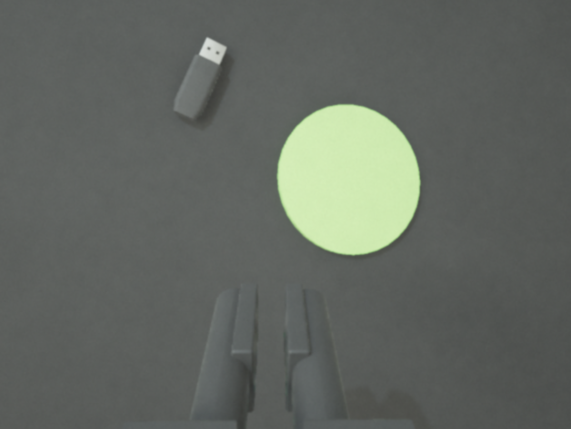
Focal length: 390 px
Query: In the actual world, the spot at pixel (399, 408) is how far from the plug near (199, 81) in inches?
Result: 8.9
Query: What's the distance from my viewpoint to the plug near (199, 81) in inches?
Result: 8.5
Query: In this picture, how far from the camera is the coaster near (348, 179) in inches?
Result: 9.4
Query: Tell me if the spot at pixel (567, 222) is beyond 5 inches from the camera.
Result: Yes.
